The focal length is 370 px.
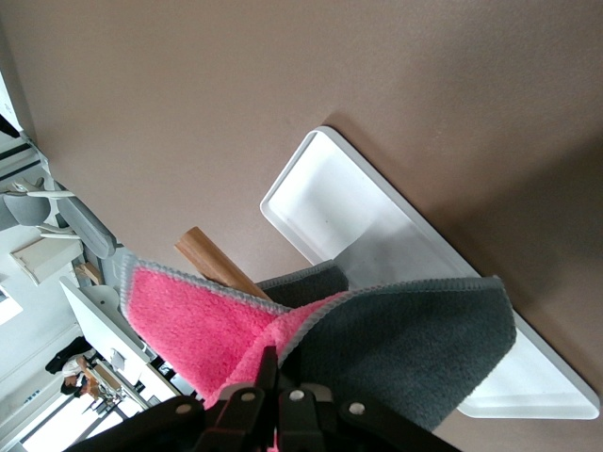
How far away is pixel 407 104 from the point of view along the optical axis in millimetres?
173

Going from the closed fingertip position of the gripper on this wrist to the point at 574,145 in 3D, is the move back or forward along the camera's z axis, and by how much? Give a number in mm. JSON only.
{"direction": "back", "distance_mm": 22}

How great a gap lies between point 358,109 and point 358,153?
0.025m

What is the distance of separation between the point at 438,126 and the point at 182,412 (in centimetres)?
15.6

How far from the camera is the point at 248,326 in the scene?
0.539ft

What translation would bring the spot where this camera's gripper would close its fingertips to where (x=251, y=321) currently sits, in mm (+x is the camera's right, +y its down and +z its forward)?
(-14, -21, -1)

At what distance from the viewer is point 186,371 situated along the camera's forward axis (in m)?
0.178

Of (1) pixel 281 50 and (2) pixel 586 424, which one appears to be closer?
(1) pixel 281 50

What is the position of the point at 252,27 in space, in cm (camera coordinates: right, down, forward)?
(-2.9, -11.1, 19.9)

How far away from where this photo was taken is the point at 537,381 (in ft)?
0.734

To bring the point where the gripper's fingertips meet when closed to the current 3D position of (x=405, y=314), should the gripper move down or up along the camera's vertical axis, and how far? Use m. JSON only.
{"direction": "up", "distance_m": 0.025}

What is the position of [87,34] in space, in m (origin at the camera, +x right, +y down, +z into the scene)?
(-0.178, -0.160, 0.296)

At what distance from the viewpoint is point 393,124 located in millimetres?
184

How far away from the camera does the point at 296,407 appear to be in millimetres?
111

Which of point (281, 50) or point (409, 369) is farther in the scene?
point (281, 50)

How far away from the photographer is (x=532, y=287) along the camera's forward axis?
19.1 centimetres

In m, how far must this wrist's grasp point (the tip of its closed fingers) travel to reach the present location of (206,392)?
0.043

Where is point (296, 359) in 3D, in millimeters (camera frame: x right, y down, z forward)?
(-3, 53, 148)

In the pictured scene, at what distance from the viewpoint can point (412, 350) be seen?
0.533 ft

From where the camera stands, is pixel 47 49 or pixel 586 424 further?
pixel 47 49

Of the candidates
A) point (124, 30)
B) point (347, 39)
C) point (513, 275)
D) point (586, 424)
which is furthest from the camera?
point (124, 30)

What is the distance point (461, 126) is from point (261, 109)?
0.122m

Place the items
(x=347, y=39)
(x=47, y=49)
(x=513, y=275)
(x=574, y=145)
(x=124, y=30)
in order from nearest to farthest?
(x=574, y=145)
(x=347, y=39)
(x=513, y=275)
(x=124, y=30)
(x=47, y=49)

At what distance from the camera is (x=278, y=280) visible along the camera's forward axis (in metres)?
0.219

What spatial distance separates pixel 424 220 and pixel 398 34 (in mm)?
97

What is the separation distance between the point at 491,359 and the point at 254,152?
19.1 centimetres

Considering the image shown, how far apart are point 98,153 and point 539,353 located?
46.6cm
